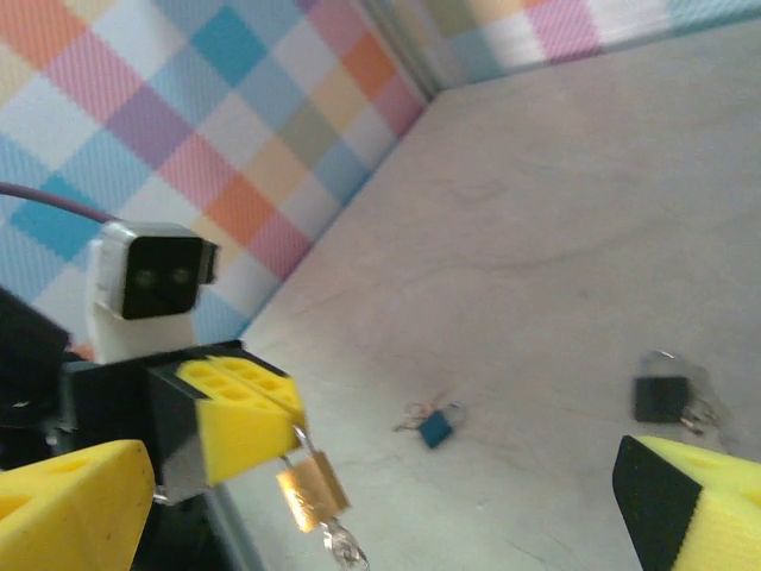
Input: To bring the small brass padlock at (312, 488) to the lock at (660, 399), is the motion to the right or to the left in the image?
Output: right
Input: With the small brass padlock at (312, 488) as the reference, is the key at (429, 412) to its left or right in the image?
Output: right
Input: Would moving the gripper ahead by 20 cm carry its fingertips past the lock at (660, 399)? Write 1 for yes and 0 for no.
Output: 1
Input: to bring the small brass padlock at (312, 488) to the lock at (660, 399), closer to camera or farther from camera?
Output: farther
Input: When the small brass padlock at (312, 488) is the comparison point, does the key at (429, 412) sit farther from the camera or closer to it?
Output: farther
